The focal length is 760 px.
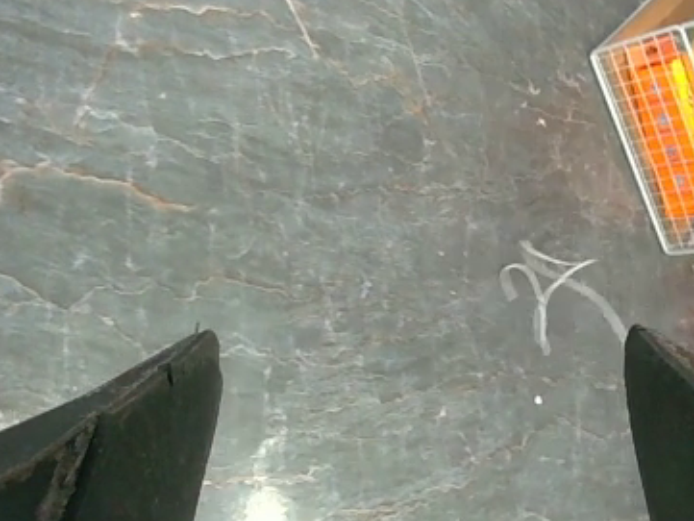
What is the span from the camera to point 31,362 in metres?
0.305

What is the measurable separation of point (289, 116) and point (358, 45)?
0.070m

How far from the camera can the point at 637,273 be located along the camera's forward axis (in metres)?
0.620

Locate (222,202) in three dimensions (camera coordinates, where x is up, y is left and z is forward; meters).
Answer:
(0.027, 0.058, 0.365)

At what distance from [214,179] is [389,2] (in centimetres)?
17.0

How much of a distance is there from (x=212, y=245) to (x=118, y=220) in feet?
0.149

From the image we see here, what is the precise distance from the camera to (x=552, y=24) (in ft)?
1.858

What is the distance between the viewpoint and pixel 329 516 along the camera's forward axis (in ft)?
1.278

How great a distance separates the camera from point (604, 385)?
570 millimetres

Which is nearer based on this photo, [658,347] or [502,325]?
[658,347]

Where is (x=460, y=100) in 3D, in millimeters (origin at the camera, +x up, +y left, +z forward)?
(104, -74, 487)

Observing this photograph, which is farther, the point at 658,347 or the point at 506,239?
the point at 506,239

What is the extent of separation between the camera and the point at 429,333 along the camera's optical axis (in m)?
0.449

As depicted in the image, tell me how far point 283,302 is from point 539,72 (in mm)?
290

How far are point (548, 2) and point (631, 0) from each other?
0.468 feet

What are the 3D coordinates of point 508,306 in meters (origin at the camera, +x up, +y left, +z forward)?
(-0.031, -0.109, 0.501)

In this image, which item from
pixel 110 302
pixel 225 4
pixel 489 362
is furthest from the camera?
pixel 489 362

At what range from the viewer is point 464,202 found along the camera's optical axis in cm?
48.0

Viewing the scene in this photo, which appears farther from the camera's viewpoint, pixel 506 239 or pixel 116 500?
pixel 506 239

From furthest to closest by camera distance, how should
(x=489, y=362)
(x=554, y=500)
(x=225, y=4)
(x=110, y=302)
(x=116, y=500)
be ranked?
(x=554, y=500)
(x=489, y=362)
(x=225, y=4)
(x=110, y=302)
(x=116, y=500)

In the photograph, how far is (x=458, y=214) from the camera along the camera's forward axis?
1.561 feet

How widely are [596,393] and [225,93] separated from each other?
36.4cm

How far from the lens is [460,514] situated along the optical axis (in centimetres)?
45.3
